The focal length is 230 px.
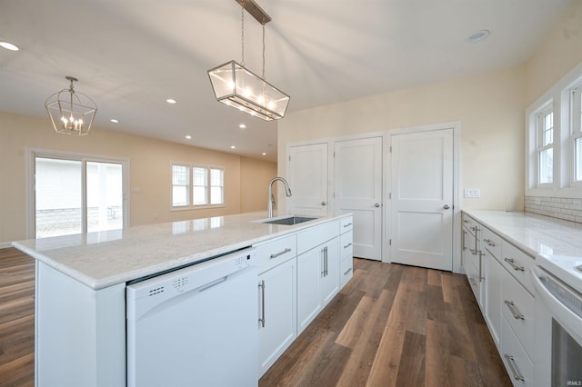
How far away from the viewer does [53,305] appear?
0.93m

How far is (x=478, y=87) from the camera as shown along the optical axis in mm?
2992

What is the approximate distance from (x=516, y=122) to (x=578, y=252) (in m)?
2.56

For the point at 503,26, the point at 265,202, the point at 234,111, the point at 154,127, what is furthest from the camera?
the point at 265,202

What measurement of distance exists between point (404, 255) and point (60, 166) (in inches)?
271

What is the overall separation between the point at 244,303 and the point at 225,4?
216 centimetres

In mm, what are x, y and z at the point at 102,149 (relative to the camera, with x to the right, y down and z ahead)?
(-4439, -1038, 5508)

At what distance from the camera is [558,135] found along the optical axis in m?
2.02

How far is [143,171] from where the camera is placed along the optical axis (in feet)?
20.7

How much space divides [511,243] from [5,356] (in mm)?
3283

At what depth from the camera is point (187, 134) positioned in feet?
20.1

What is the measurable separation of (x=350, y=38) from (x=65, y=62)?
3.11m

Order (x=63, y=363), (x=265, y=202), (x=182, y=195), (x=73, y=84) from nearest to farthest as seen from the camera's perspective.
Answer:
(x=63, y=363) → (x=73, y=84) → (x=182, y=195) → (x=265, y=202)

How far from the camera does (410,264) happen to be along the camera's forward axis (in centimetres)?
339

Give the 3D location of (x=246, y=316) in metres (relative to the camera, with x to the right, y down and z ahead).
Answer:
(-0.22, 0.61, 1.17)

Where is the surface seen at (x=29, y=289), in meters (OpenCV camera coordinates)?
(-2.98, 1.09, 2.67)

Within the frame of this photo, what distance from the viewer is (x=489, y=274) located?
1687mm

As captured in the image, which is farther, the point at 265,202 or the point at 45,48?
the point at 265,202

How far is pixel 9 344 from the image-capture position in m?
1.71

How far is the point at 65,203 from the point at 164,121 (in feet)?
8.97

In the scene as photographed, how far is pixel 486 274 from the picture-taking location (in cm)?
176

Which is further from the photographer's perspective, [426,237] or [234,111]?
[234,111]

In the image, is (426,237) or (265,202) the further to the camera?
(265,202)
